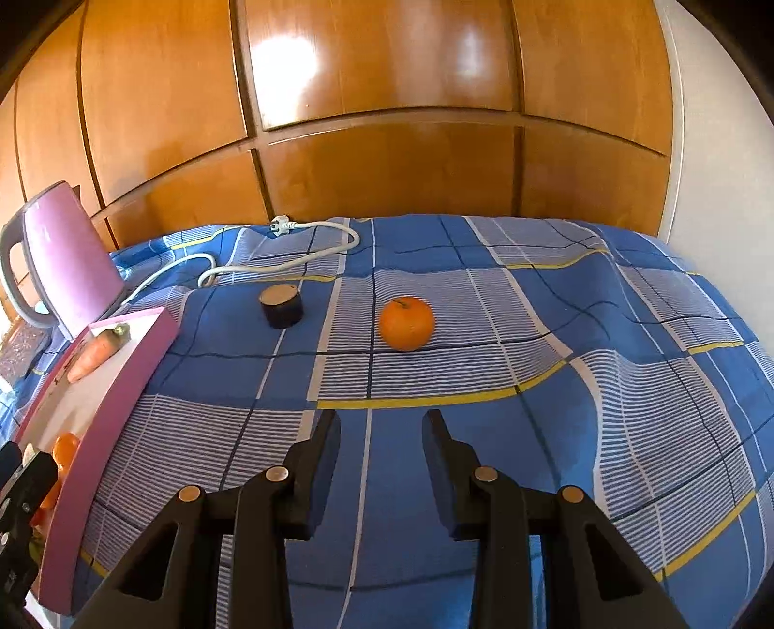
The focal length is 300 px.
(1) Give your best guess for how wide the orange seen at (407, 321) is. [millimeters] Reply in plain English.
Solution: The real-world width of the orange seen at (407, 321) is close to 38 millimetres.
